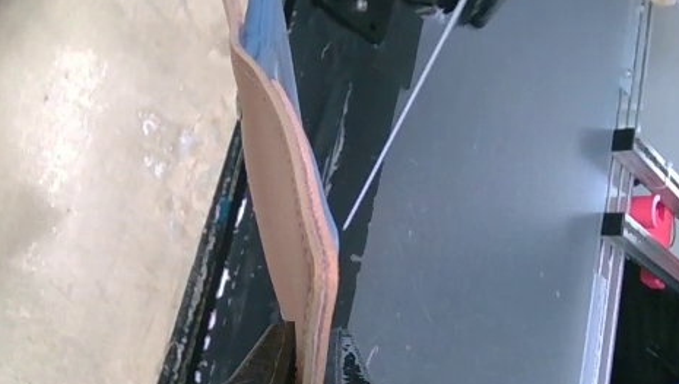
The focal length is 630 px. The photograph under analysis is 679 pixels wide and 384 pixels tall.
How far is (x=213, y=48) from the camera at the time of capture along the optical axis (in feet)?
1.282

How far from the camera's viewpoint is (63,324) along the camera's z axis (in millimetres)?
315

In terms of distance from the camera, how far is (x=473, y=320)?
559mm

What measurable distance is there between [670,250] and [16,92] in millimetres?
889

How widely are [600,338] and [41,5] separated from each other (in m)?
0.685

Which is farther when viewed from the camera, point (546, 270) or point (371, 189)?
point (546, 270)

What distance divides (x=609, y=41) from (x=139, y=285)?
681mm

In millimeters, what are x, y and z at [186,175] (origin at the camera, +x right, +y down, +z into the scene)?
(-90, -9, 371)

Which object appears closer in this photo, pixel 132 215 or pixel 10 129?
pixel 10 129

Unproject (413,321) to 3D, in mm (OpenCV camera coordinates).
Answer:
(60, 105, 498)

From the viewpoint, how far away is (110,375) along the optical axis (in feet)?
1.083

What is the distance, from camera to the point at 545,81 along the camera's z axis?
676 millimetres

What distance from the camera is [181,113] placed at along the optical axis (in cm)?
37.2

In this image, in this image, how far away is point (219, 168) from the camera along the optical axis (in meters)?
0.389

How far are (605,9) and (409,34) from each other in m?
0.405

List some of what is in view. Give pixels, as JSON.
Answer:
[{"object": "card holder", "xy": [288, 194]}]

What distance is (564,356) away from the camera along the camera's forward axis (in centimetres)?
67.8

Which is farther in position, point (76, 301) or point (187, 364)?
point (187, 364)
